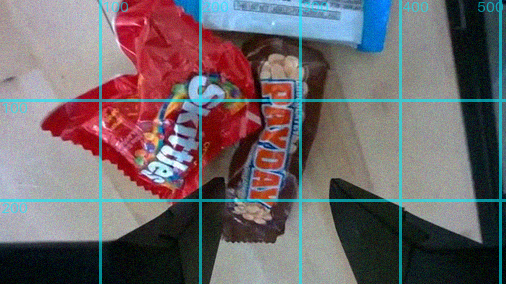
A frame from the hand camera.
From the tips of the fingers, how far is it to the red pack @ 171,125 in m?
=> Approximately 0.051 metres.
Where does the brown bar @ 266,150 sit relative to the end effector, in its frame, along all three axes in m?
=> About 0.006 metres left, 0.017 metres up and 0.003 metres forward.
